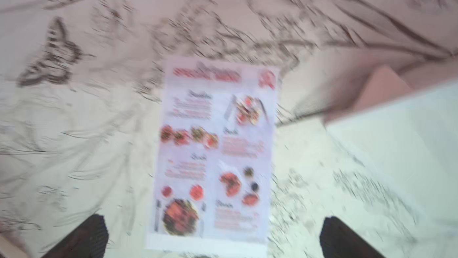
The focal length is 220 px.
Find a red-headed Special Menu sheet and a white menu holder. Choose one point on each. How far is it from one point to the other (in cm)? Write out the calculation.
Red-headed Special Menu sheet: at (215, 155), depth ≈ 26.1 cm
White menu holder: at (456, 155), depth ≈ 18.3 cm
Difference in the image plane ≈ 20.2 cm
Depth difference = 26.1 − 18.3 = 7.8 cm
Straight-line distance = √(difference in the image plane² + depth difference²) = √(20.2² + 7.8²) = 21.7 cm
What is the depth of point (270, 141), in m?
0.265
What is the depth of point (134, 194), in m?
0.254
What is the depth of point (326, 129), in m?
0.267
